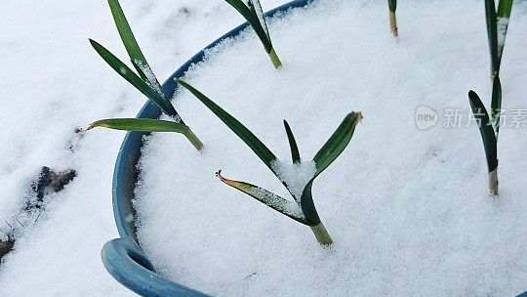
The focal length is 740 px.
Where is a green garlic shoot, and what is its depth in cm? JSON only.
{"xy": [283, 169], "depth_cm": 55.0}
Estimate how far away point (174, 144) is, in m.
0.77
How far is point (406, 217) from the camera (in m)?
0.63
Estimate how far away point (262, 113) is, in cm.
77.0
